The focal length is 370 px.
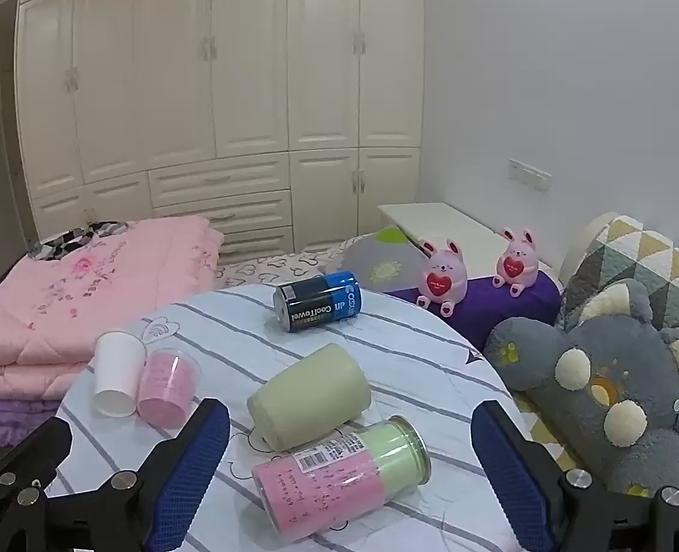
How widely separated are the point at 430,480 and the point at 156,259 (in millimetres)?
1141

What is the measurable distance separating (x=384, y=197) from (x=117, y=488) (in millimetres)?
2221

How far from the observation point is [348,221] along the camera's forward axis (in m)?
2.201

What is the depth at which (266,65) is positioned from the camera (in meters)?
1.703

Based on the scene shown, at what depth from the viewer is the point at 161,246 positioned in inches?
48.92

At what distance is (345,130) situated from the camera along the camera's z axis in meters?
1.973

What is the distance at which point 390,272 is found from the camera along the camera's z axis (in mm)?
1266

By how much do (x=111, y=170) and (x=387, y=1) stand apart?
179.0 centimetres

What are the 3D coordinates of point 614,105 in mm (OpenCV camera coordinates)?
(831, -549, 813)

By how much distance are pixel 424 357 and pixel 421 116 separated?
1954mm

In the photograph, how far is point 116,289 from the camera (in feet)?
3.113

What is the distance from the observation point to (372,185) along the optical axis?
7.063 ft

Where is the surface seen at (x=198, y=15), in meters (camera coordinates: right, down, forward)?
(-0.732, -1.375, 1.477)

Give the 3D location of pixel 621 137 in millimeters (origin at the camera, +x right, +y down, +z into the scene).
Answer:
(843, -446, 820)

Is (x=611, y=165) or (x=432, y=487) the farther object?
(x=611, y=165)

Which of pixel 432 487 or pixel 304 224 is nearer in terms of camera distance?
pixel 432 487

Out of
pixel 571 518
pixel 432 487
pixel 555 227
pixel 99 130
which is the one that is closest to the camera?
pixel 571 518

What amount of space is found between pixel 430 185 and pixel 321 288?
1.762 meters

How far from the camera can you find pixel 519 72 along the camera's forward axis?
3.921 feet

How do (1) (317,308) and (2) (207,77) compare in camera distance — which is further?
(2) (207,77)

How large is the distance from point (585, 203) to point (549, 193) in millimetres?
179

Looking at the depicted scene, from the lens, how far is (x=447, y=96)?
1736 mm

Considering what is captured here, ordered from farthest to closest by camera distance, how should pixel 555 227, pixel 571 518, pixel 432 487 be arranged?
pixel 555 227 → pixel 432 487 → pixel 571 518
